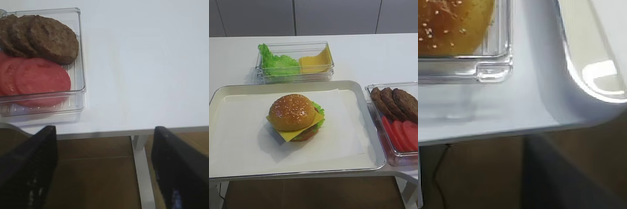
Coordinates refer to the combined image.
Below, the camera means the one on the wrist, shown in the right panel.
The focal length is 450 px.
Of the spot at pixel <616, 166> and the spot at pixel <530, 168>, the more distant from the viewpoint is the spot at pixel <616, 166>.
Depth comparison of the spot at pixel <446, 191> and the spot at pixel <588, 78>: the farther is the spot at pixel <446, 191>.
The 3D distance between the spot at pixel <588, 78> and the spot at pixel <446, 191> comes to 83 cm.
